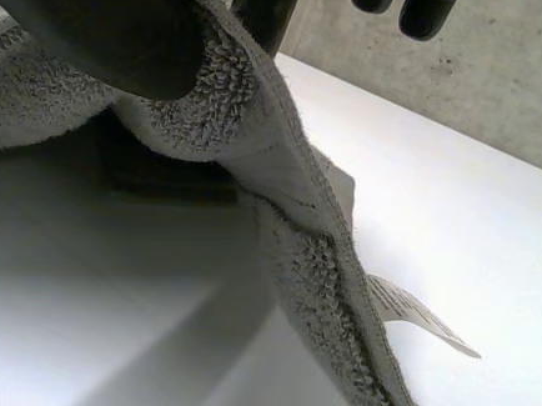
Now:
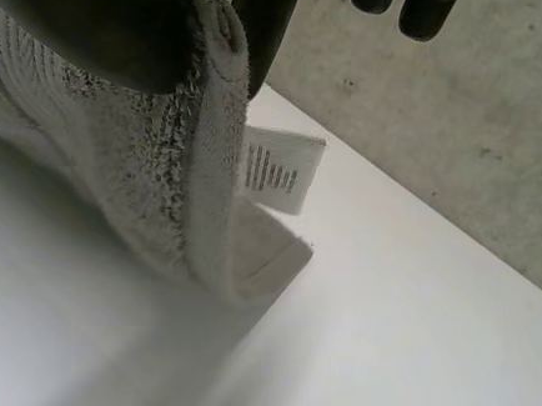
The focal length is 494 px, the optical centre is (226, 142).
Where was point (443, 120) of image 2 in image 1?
out of view
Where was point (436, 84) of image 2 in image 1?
out of view
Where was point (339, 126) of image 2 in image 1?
[443, 113]
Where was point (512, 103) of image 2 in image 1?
out of view
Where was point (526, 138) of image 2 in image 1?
out of view
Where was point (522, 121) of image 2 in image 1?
out of view
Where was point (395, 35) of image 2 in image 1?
out of view
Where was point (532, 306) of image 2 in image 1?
out of view
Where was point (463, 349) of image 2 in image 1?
out of view
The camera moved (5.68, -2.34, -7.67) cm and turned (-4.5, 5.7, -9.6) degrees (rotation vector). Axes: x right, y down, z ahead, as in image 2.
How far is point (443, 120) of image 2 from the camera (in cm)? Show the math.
In image 1: out of view, so can't triangulate
Depth ≈ 67.0 cm
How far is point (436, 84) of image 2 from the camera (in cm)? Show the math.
In image 1: out of view, so can't triangulate
Depth ≈ 66.5 cm
